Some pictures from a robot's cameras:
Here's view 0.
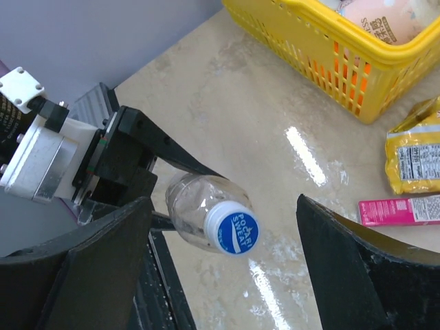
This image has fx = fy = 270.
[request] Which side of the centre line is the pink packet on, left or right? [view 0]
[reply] right
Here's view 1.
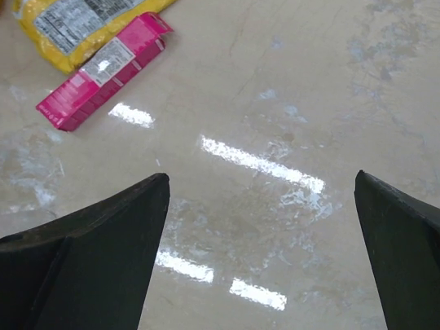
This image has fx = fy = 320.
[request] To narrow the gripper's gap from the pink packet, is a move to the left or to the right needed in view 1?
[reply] left
